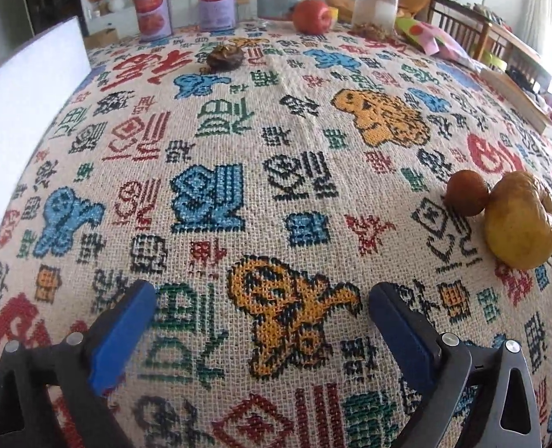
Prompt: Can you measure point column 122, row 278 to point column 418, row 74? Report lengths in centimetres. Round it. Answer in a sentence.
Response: The Euclidean distance from point column 122, row 278 to point column 418, row 74 measures 40 centimetres.

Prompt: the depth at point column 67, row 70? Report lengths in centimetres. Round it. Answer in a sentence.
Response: Point column 67, row 70 appears at a camera distance of 21 centimetres.

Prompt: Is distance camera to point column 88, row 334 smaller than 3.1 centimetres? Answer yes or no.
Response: no

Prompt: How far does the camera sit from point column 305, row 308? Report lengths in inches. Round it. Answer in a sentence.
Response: The z-distance from the camera to point column 305, row 308 is 4 inches.

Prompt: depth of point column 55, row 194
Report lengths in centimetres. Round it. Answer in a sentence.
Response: Seen from the camera, point column 55, row 194 lies at a depth of 14 centimetres.

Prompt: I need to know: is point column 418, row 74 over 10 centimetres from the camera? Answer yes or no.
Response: yes

